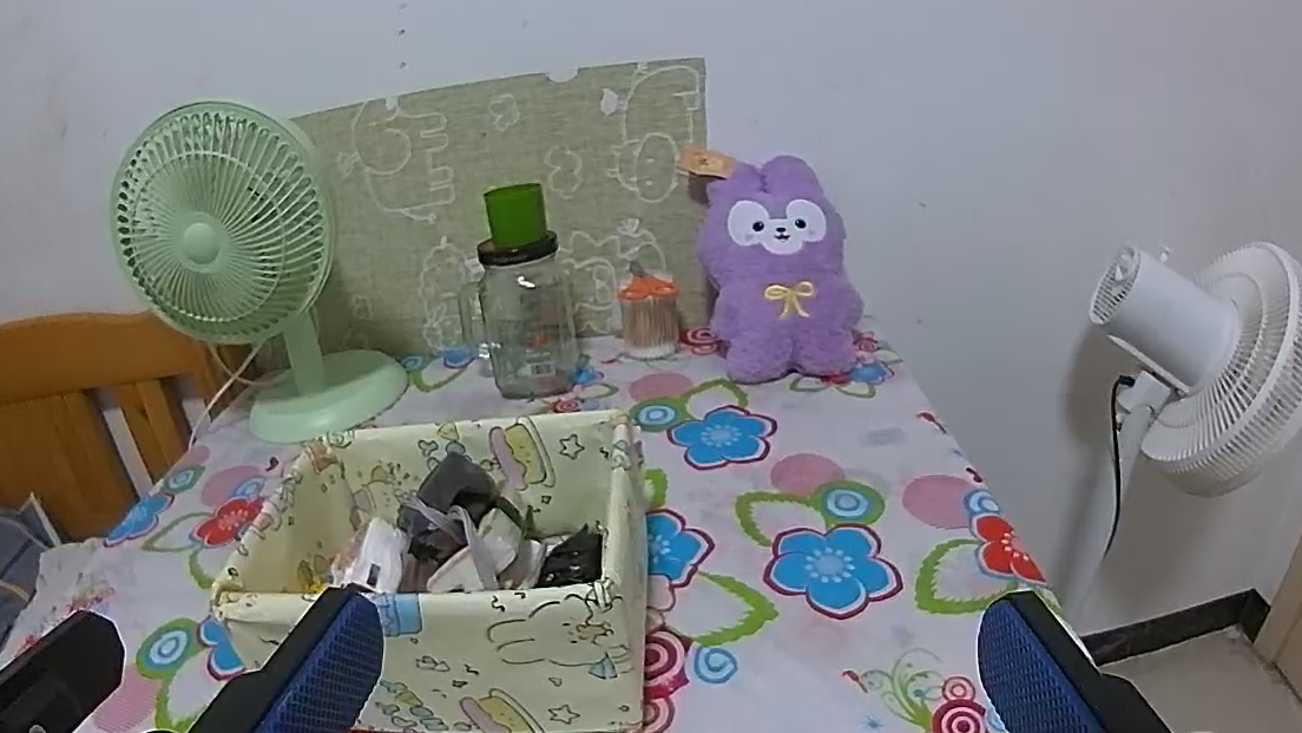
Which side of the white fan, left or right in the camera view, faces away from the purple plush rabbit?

right

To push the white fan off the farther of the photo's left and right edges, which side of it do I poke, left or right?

right

